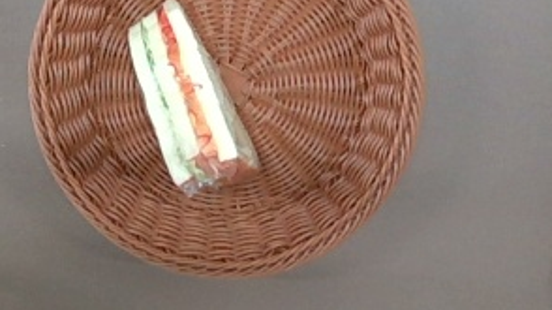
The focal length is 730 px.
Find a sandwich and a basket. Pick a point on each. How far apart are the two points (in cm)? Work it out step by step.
Sandwich: pixel (205, 143), depth ≈ 48.5 cm
Basket: pixel (301, 15), depth ≈ 56.7 cm
Gap across the image ≈ 12.5 cm
Depth gap = 56.7 − 48.5 = 8.2 cm
Straight-line distance = √(gap across the image² + depth gap²) = √(12.5² + 8.2²) = 14.9 cm
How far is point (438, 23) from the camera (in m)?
0.584
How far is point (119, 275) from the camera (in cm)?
63.6
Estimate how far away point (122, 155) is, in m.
0.598
